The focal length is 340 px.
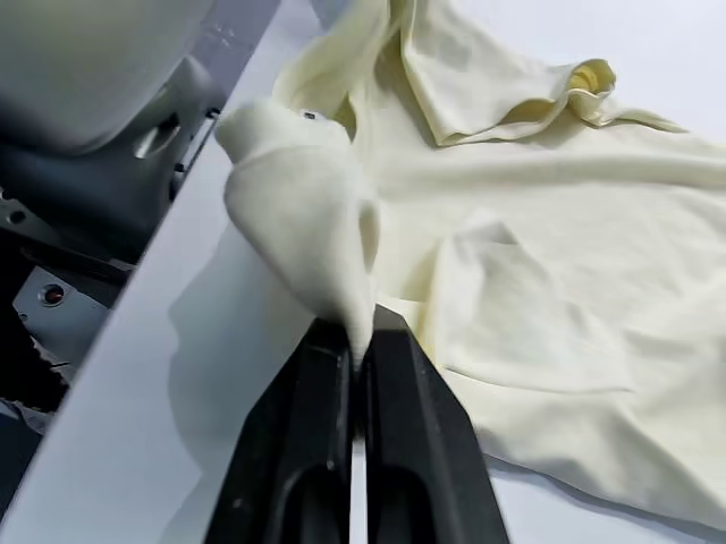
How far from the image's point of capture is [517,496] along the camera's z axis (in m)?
0.133

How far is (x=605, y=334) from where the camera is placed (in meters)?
0.161

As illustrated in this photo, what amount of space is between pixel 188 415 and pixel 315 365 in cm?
8.1

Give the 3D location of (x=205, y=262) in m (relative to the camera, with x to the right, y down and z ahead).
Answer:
(-0.065, -0.012, 0.143)

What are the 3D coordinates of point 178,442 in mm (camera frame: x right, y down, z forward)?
(-63, 52, 118)

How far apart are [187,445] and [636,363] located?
194mm

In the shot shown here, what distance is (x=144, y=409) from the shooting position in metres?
0.119

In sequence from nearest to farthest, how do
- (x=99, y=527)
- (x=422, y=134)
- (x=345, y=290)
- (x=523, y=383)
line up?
(x=345, y=290)
(x=99, y=527)
(x=523, y=383)
(x=422, y=134)

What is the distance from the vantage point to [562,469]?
0.450 ft

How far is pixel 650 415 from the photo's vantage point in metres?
0.152

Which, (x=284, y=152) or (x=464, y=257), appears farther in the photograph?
(x=464, y=257)

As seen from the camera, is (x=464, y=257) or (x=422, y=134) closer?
(x=464, y=257)

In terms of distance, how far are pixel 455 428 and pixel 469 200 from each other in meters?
0.149

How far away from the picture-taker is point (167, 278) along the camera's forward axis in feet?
0.452

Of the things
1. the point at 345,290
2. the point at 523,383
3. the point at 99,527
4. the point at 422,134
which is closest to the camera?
the point at 345,290

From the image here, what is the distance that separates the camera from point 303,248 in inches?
2.85

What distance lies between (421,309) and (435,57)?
16.9 centimetres

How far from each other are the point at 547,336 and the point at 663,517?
8.7cm

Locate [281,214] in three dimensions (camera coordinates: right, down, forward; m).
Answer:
(-0.017, -0.016, 0.071)

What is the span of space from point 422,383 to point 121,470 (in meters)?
0.109

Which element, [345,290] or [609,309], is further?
[609,309]

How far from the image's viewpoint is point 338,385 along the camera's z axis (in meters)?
0.064

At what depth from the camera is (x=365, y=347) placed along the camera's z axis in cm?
7.1
